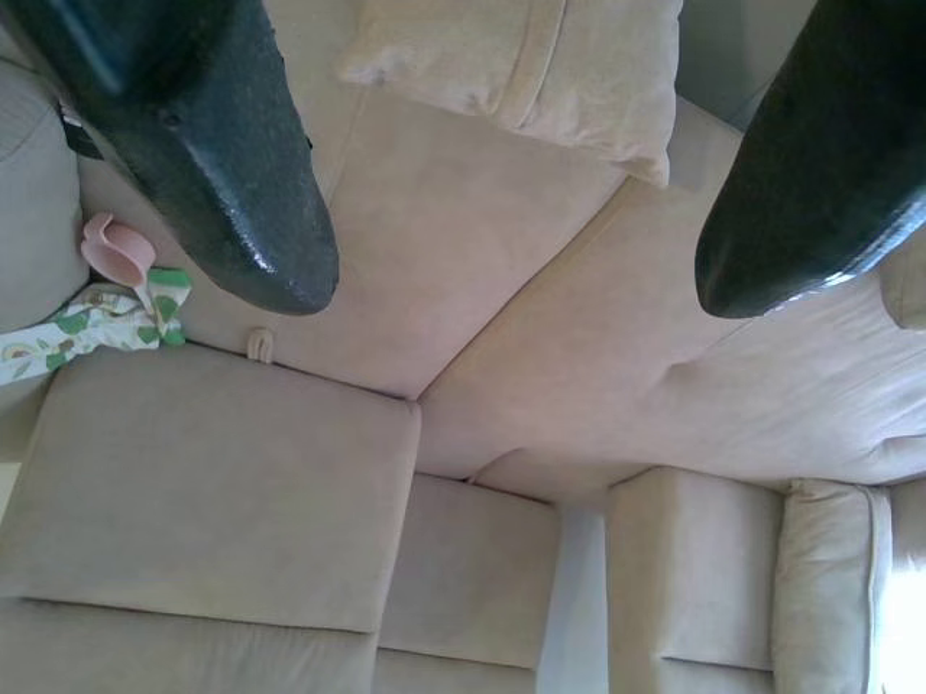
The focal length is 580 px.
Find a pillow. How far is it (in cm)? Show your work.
Location: (573, 73)
Edge pixels: (338, 74), (674, 93)
Apparent span = √((674 - 338)² + (93 - 74)²) = 337 px
Real span ≈ 24.7 cm
Distance = focal length × real span / apparent span = 580 × 24.7 / 337 = 42.5 cm
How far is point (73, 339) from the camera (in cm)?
72.9
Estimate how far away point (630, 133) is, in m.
0.44
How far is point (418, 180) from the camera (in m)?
0.61
